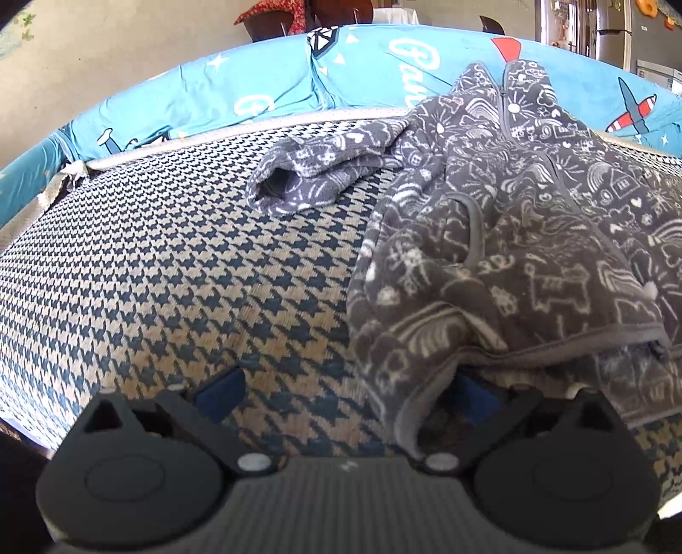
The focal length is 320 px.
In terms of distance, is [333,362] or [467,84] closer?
[333,362]

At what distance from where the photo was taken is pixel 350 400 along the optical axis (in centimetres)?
14.9

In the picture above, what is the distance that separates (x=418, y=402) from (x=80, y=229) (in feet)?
1.674

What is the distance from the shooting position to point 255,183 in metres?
0.244

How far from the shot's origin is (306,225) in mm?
265

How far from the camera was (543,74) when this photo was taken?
1.008 ft

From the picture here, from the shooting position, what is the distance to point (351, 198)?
0.943ft

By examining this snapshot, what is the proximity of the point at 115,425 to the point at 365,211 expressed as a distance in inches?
9.58

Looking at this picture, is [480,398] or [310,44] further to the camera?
[310,44]

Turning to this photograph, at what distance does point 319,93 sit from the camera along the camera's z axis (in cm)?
45.4

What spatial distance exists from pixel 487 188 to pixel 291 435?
0.692 feet

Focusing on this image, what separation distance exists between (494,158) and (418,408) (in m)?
0.256

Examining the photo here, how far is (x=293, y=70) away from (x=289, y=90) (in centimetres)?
3.9

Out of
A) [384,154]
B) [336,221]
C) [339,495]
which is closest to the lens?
[339,495]

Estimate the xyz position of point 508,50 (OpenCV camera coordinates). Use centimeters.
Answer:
(27.7, -42.2, 37.3)

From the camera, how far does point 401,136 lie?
0.285 m

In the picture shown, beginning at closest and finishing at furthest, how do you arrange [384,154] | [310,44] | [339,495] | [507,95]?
[339,495] < [384,154] < [507,95] < [310,44]

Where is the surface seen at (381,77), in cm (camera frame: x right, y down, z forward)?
(5.5, -35.8, 43.6)

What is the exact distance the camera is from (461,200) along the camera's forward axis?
20.4 centimetres

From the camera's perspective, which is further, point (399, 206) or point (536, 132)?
point (536, 132)

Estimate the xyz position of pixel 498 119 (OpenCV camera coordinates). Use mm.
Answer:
(206, -239, 352)

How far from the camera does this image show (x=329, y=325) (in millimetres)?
183

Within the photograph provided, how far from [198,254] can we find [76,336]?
137 millimetres
